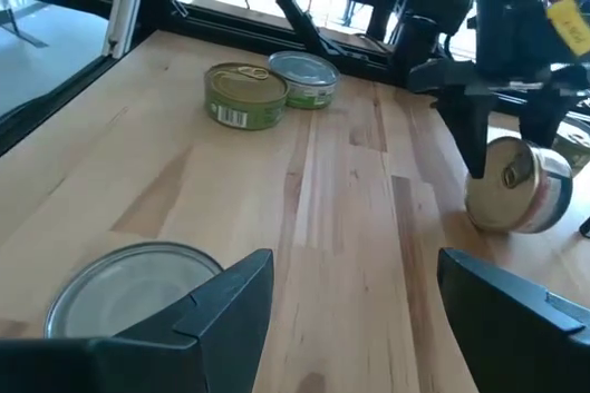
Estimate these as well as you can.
[request] my fingertips and the green-label tuna tin located at <247, 89>, less than 0.4 metres apart?
[A] No
[B] Yes
[reply] B
[request] Quick one: lateral offset from the jaws to the shiny-lidded tin located at <516, 200>?
[A] left by 0.144 metres
[B] right by 0.144 metres
[reply] B
[request] How far forward of the tool tip is the shiny-lidded tin located at <516, 200>, along the tool axis?
[A] 0.784 metres
[B] 0.482 metres
[C] 0.297 metres
[D] 0.183 metres
[reply] D
